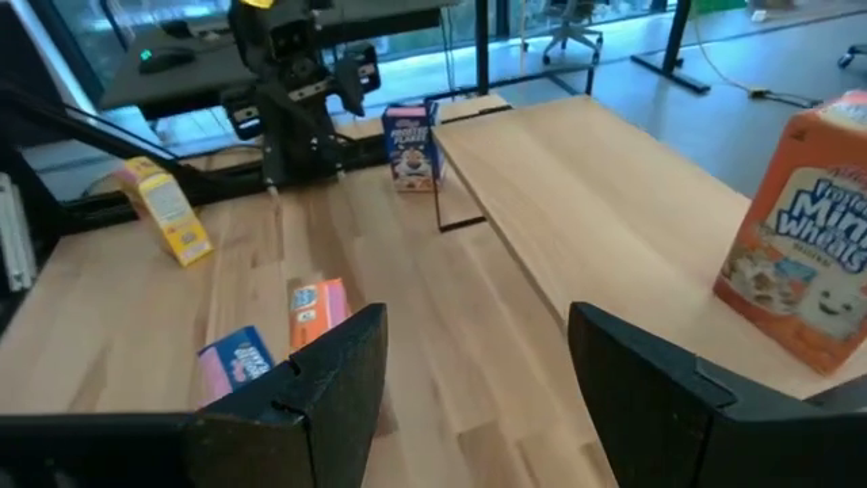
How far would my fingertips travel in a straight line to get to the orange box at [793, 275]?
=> 20.6 centimeters
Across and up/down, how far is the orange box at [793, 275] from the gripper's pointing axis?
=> right 17.1 centimeters, then down 3.8 centimeters
